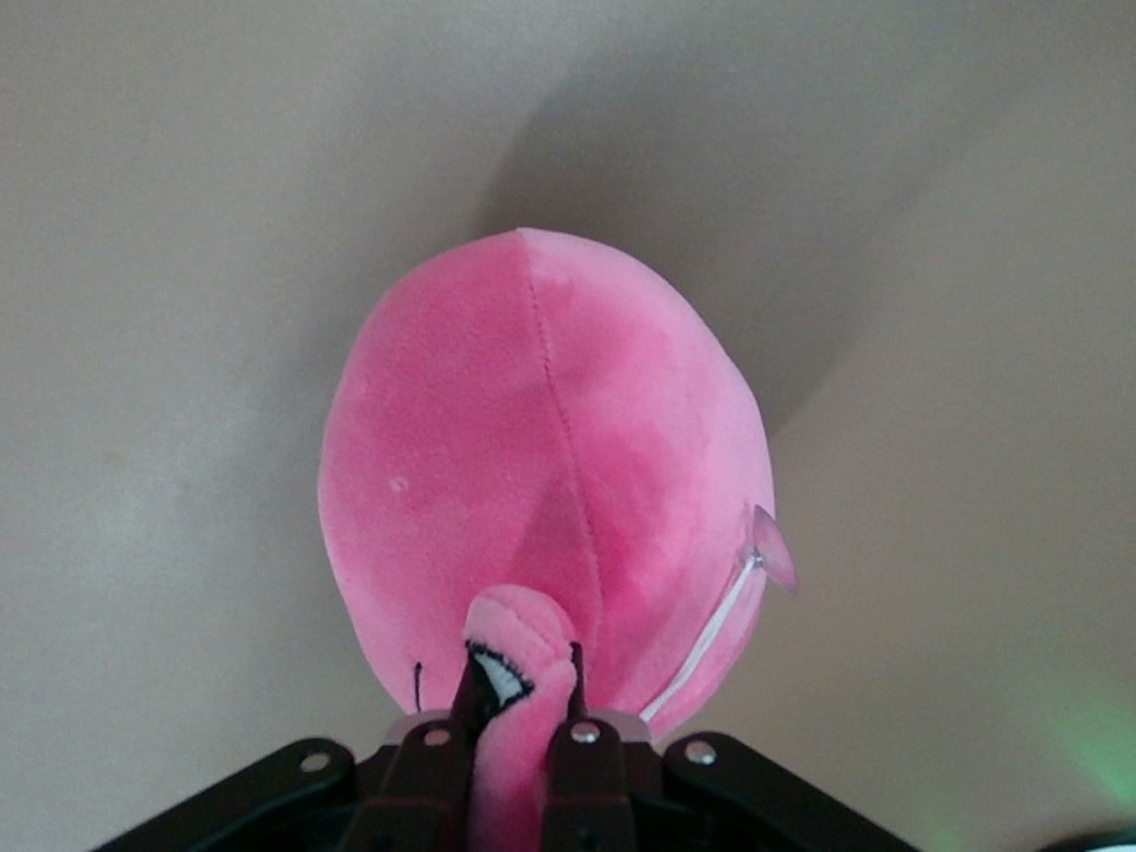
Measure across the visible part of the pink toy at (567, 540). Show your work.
True span: about 12.9 cm
Opposite edges: (418, 269), (670, 728)
Span in pixels = sqrt((670 - 418)^2 + (728 - 269)^2) = 524 px
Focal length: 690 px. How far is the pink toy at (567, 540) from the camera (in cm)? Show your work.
Distance = focal length * true span / span in pixels = 690 * 12.9 / 524 = 17.0 cm
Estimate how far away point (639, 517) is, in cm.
16.3
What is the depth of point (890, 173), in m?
0.28
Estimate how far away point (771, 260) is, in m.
0.30
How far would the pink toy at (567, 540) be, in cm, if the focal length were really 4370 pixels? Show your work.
Distance = focal length * true span / span in pixels = 4370 * 12.9 / 524 = 107.6 cm
